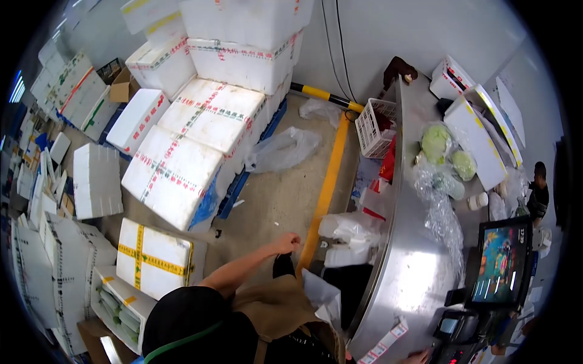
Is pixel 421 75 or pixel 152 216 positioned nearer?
pixel 421 75

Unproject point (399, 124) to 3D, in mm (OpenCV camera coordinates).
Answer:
(514, -267, 683)

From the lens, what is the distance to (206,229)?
1132mm

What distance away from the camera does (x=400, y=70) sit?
2.554 feet

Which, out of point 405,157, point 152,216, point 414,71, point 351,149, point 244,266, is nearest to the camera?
point 244,266

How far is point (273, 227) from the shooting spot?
52.01 inches

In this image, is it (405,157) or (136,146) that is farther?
(136,146)

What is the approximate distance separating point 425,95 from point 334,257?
107.3 centimetres

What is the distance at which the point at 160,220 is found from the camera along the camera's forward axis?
117.9 cm

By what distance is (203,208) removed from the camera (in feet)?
2.912

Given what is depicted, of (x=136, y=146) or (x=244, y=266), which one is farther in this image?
(x=136, y=146)

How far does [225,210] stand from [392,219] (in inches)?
40.33

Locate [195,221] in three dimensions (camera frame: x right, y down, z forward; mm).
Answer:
(-453, 189, 870)

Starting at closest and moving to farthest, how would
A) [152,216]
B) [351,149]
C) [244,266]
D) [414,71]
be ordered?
[244,266], [414,71], [152,216], [351,149]

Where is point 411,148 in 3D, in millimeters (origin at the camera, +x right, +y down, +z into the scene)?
(523, -146, 623)

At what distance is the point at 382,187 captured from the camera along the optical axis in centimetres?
120.8

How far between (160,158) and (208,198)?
390 millimetres

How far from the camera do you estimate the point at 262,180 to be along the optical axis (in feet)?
4.742

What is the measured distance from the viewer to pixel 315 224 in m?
1.312

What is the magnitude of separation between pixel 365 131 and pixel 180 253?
57.53 inches

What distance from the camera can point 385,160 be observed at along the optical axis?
3.856ft

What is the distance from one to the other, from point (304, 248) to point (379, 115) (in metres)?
1.152

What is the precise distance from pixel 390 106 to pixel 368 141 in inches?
15.26
